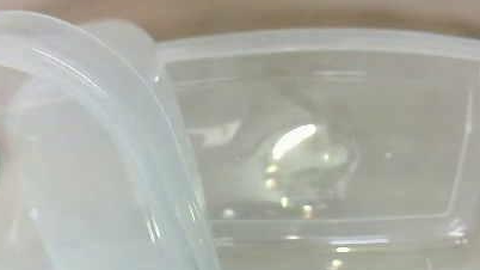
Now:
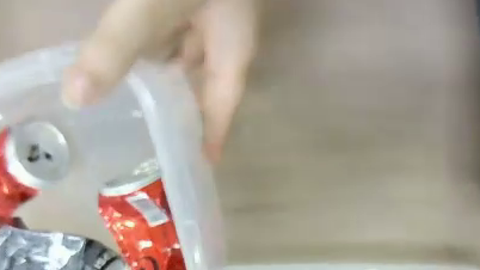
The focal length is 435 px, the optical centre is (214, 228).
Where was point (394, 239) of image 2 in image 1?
[394, 1]
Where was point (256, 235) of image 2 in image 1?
out of view
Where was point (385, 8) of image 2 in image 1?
out of view
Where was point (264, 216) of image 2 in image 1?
out of view
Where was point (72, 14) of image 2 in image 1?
out of view
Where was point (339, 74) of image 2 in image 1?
out of view
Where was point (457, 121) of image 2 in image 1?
out of view
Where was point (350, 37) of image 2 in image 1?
out of view
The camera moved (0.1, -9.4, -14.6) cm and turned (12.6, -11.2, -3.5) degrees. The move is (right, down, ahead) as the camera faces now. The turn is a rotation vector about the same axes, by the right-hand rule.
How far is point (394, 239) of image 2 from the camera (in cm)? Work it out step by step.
Match in image 1: (394, 1)
Lens distortion: too large to triangulate
Estimated depth ≈ 37.6 cm
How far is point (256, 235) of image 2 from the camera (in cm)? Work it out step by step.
Match in image 1: out of view, so can't triangulate
Estimated depth ≈ 41.6 cm
